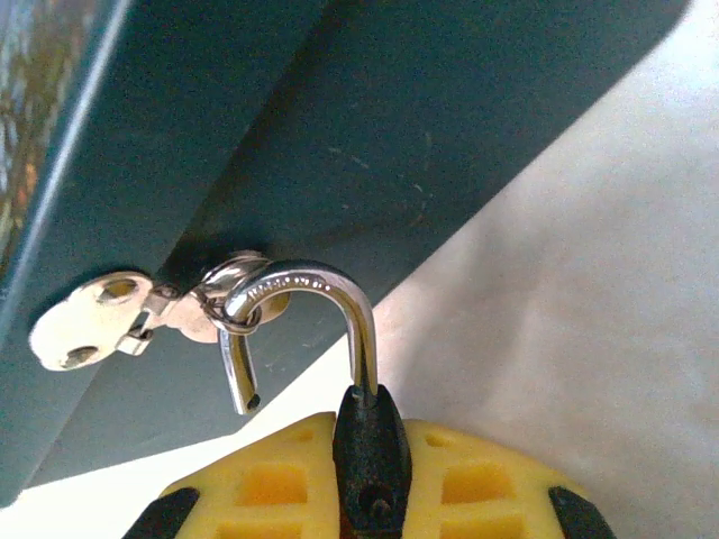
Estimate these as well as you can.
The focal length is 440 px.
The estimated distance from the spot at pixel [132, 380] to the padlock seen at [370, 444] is 0.05 m.
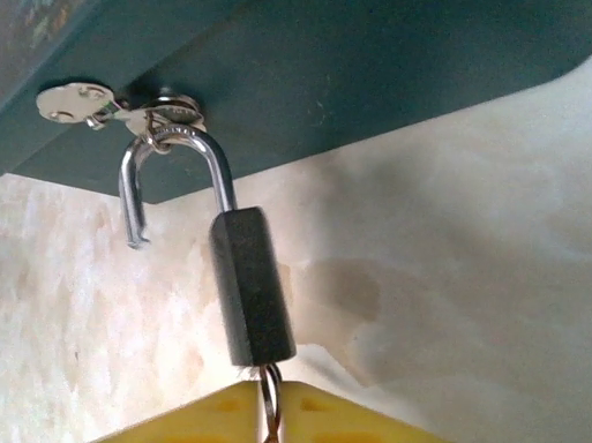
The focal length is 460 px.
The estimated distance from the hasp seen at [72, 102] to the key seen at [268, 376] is 0.07 m.
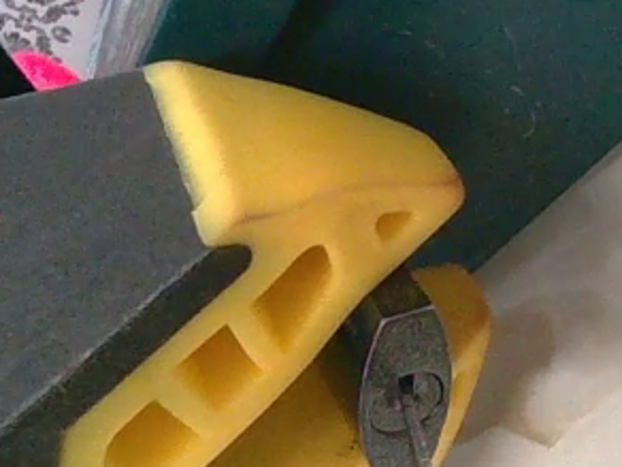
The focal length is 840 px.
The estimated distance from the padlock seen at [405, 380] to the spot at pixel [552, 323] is 0.05 m.
